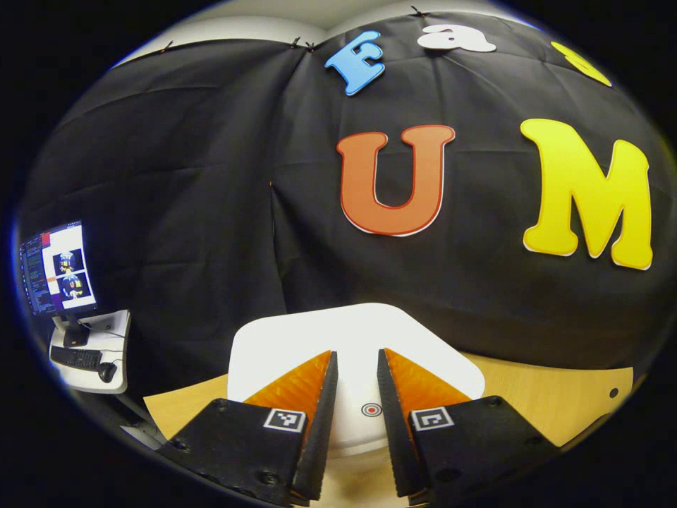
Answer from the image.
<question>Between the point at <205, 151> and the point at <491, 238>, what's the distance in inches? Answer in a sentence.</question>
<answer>My estimate is 33 in.</answer>
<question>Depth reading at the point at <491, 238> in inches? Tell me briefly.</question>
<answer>14 in from the camera.</answer>
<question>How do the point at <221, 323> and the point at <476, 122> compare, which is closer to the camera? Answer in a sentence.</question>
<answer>The point at <476, 122> is the nearer one.</answer>
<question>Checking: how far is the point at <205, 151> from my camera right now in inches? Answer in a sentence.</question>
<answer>It's roughly 23 in from the lens.</answer>
